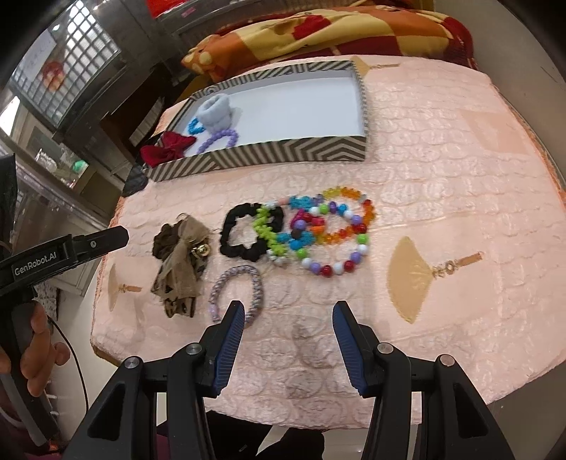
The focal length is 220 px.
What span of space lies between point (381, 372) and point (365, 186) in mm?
180

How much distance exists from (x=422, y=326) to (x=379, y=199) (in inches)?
4.83

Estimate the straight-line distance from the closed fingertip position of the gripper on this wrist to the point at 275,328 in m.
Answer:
0.057

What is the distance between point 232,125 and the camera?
11.76 inches

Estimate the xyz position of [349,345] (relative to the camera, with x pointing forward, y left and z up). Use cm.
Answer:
(8.7, -2.8, -4.2)

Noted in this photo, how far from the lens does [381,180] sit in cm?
19.9

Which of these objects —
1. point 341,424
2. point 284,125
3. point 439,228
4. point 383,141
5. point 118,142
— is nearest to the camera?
point 341,424

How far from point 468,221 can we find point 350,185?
0.131 metres

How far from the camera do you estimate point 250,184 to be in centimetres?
24.0

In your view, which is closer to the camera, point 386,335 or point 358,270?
point 386,335

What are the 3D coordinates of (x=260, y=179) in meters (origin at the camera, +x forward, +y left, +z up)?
(0.238, 0.028, 0.081)

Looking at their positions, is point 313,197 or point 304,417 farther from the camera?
point 313,197

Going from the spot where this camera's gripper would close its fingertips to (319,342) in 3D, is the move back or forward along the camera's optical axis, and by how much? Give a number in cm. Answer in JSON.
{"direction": "forward", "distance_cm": 3.4}

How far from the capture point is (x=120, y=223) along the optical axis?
0.299 m

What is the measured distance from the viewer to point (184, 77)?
0.601 metres

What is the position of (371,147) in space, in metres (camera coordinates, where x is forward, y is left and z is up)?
(0.216, -0.099, 0.118)

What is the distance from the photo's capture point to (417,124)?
21.5 cm

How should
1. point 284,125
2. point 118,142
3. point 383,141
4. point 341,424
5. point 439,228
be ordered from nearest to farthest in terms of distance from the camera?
1. point 341,424
2. point 439,228
3. point 383,141
4. point 284,125
5. point 118,142

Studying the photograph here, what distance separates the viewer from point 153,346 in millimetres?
200

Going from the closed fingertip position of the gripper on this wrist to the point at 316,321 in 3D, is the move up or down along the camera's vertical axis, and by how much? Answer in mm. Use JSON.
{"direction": "down", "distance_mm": 21}

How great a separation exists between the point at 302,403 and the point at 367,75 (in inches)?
18.75

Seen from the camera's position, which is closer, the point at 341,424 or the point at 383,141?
the point at 341,424

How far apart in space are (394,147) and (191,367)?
0.885 feet

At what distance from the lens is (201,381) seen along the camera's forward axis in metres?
0.062

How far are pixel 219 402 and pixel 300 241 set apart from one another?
16.9cm

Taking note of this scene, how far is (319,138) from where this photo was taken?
191mm

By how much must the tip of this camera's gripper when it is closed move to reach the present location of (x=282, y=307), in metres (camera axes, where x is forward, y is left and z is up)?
(0.052, 0.003, -0.012)
